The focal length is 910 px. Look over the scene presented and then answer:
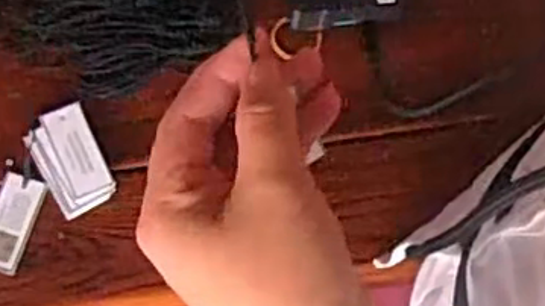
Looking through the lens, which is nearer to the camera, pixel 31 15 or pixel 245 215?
pixel 245 215

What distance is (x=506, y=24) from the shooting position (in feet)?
1.875

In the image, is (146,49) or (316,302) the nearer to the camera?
(316,302)

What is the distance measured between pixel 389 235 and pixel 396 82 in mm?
97

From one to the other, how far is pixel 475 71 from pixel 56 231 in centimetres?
27.4

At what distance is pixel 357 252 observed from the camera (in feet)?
1.791

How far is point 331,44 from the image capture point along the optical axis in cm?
57.4

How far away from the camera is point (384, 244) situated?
0.547 meters

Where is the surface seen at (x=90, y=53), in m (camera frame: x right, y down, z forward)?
(-0.114, -0.062, 0.562)

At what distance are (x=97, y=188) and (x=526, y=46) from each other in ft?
0.905

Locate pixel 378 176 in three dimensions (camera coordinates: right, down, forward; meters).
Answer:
(0.065, 0.014, 0.562)

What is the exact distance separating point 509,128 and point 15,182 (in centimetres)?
30.2

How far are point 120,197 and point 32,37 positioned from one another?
119 mm

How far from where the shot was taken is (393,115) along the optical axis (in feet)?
1.875

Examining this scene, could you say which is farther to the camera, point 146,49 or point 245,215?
point 146,49

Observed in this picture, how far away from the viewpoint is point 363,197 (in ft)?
1.829

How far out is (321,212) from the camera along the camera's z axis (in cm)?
28.3

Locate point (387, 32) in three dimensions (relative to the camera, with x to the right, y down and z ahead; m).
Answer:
(0.072, -0.075, 0.576)

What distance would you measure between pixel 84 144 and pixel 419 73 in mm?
213

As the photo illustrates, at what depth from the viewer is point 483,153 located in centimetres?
56.2

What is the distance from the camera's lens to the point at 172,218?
11.51 inches
